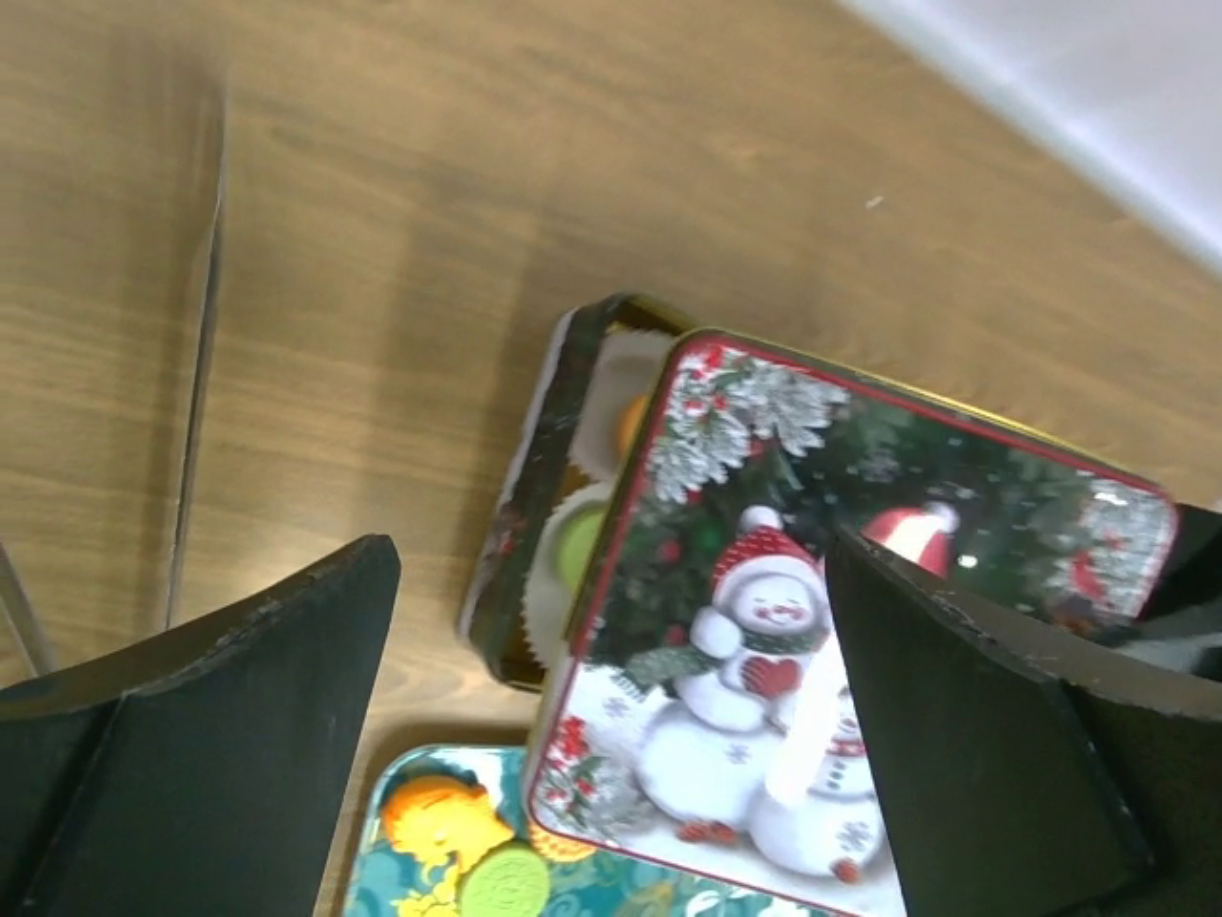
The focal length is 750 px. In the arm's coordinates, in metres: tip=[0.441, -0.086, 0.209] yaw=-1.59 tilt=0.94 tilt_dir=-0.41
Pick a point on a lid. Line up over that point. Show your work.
Lid: pixel (768, 640)
Going straight down, the gripper lands at: (404, 489)
Gap right in the picture: about 0.080 m
Gap up in the picture: about -0.040 m
Picture right, in the arm's axes = (cos(yaw), sin(yaw)) = (cos(-1.59), sin(-1.59)) = (-0.019, -1.000)
Picture up, in the arm's axes = (-sin(yaw), cos(yaw)) = (1.000, -0.019)
Move = gap right * picture right + gap up * picture up = 0.080 * (-0.019, -1.000) + (-0.040) * (1.000, -0.019) = (-0.042, -0.079) m
Target = tip + move = (0.441, -0.086) + (-0.042, -0.079) = (0.399, -0.165) m
Length of the move = sqrt((-0.042)^2 + (-0.079)^2) = 0.089 m
Lined up already (within 0.02 m)? 0.089 >= 0.02, so no
